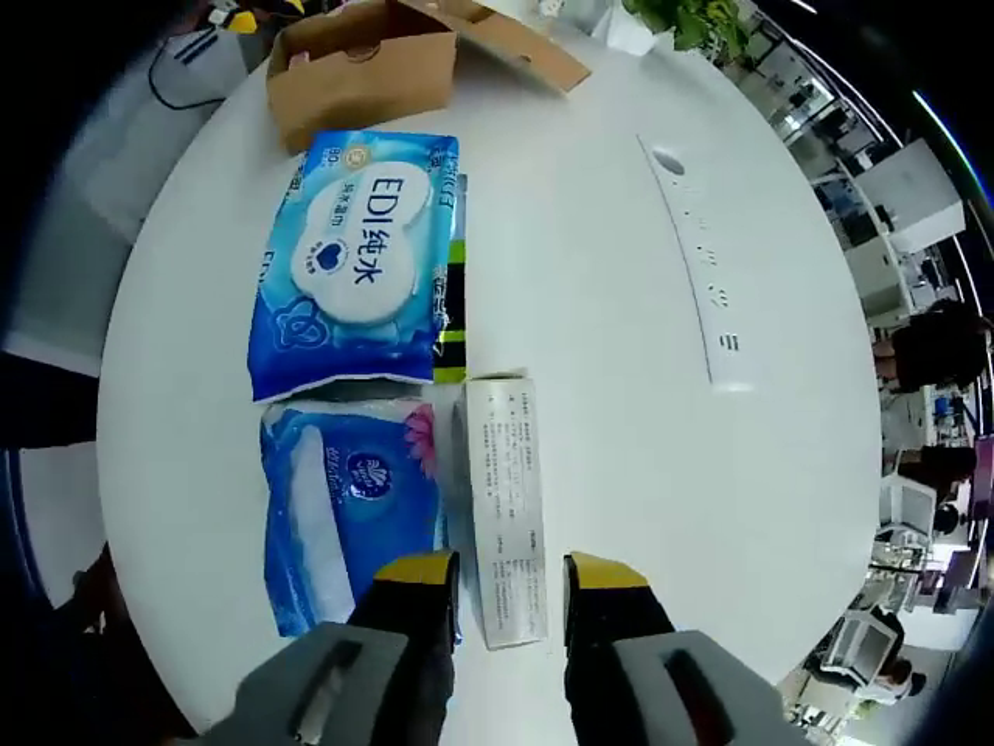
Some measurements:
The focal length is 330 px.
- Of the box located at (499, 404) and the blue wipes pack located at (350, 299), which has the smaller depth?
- the box
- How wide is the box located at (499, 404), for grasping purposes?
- about 2.7 centimeters
